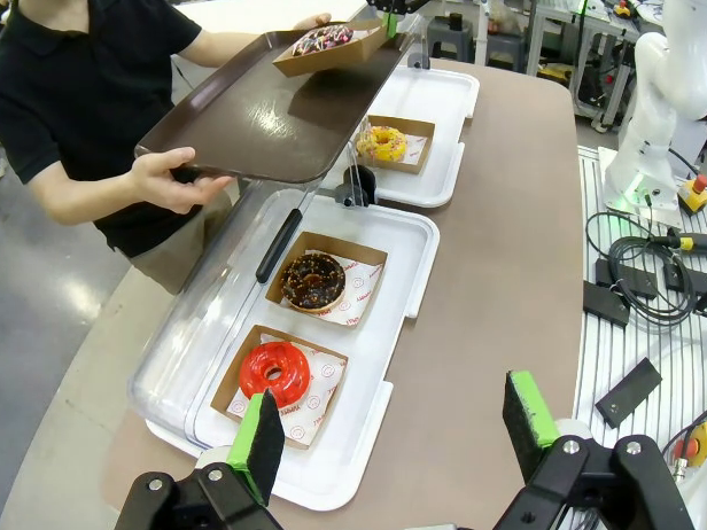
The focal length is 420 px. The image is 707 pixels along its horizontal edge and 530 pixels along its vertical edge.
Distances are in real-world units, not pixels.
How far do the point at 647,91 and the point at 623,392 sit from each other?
0.632 m

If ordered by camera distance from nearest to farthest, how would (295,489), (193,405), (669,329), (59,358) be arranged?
(295,489)
(193,405)
(669,329)
(59,358)

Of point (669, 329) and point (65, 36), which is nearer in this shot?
point (65, 36)

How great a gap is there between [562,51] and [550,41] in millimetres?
170

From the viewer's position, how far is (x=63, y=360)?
1.512 meters

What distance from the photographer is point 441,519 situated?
1.388ft

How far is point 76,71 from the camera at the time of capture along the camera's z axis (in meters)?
0.511

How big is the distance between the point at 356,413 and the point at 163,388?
270mm

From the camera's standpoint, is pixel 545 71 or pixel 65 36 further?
pixel 545 71

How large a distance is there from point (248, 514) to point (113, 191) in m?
0.544

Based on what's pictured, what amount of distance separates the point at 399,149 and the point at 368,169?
0.073 m

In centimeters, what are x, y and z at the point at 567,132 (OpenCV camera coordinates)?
(47.3, -29.4, 80.7)

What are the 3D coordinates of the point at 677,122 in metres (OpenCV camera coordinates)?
(1.703, -0.758, 1.621)

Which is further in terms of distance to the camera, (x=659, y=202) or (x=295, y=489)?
(x=659, y=202)

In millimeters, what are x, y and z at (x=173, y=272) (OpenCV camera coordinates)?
(-460, 18, 1001)

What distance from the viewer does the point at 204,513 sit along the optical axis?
0.317 ft

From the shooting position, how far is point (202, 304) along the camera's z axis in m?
0.595

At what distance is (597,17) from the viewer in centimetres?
166.2

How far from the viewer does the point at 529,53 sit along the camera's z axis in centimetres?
209.9

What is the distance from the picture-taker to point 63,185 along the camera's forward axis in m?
0.525

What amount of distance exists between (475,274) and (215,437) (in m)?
0.436

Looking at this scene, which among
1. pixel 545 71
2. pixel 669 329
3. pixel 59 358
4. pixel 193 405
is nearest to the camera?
pixel 193 405

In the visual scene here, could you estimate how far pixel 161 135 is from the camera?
1.713 ft
